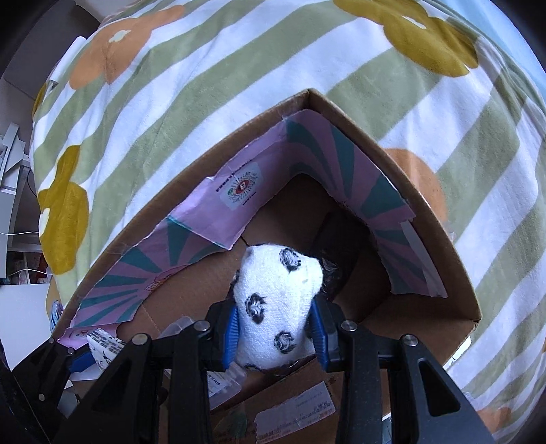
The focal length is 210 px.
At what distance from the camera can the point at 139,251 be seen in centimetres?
10.6

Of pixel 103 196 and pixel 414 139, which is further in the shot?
pixel 103 196

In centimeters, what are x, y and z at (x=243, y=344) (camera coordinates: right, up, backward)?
(-1.4, -5.3, -8.9)

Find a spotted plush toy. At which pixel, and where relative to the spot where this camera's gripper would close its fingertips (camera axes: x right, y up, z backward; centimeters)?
(276,304), offset (0.1, 0.4, 4.0)

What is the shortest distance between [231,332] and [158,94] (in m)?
0.29

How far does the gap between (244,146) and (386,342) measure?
0.357ft

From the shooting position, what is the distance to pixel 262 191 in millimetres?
152

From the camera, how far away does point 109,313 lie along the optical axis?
0.443 ft

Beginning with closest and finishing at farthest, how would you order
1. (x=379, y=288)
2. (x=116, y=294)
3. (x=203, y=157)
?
(x=203, y=157)
(x=116, y=294)
(x=379, y=288)

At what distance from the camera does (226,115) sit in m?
0.19

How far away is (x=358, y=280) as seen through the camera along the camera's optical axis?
6.32 inches

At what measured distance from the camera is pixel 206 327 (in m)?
0.07

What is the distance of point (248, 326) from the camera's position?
0.09 meters

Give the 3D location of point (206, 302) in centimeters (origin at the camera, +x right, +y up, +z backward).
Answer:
(-6.3, -6.6, -18.1)

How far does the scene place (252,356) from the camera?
0.286 feet

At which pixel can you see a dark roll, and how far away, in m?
(338,246), 0.150 m

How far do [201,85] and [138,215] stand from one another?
0.642 feet

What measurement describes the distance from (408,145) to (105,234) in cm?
35.6

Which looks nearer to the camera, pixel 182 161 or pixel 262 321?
pixel 262 321
